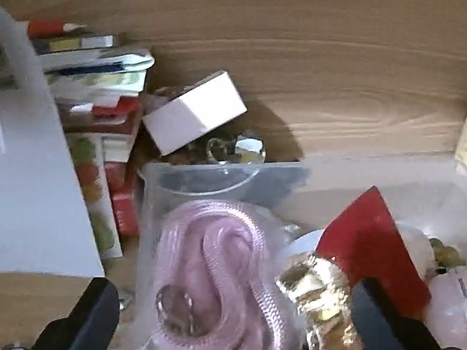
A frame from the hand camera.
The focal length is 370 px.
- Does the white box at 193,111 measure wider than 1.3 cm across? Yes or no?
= yes
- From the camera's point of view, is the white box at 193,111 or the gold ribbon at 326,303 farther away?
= white box
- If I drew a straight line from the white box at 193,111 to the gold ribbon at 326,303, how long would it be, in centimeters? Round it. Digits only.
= 17
